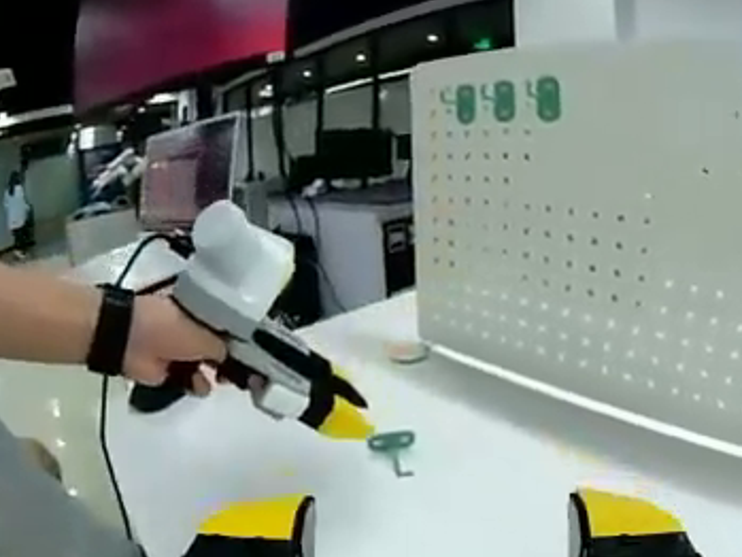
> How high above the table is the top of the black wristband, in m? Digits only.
0.191
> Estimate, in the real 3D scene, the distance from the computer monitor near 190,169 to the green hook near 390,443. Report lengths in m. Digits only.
0.695
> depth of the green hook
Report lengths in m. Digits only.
0.391
